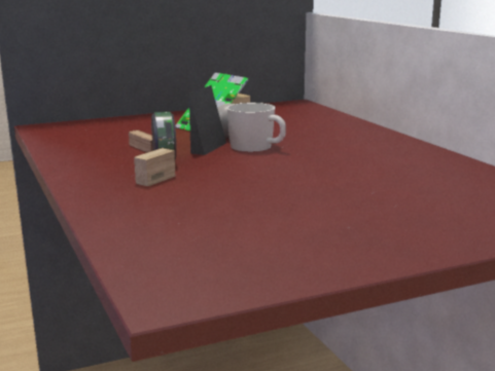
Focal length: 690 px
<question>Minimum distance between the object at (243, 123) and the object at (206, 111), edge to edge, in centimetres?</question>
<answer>1.3</answer>
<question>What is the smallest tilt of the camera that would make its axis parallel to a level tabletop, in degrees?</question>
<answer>18</answer>
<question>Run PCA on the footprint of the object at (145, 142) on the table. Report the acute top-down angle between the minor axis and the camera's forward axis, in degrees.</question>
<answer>53</answer>
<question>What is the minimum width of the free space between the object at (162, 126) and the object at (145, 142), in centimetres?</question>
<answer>1.5</answer>
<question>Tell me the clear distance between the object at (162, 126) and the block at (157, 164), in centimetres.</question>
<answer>2.9</answer>
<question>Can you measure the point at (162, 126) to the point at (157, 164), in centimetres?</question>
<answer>9.4</answer>
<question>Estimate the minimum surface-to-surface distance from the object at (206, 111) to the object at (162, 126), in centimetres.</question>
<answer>3.3</answer>
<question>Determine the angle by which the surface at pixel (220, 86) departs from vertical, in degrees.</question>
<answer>48</answer>
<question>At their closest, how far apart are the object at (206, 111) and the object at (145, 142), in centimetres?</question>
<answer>5.5</answer>
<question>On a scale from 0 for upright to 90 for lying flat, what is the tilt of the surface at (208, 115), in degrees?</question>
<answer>15</answer>
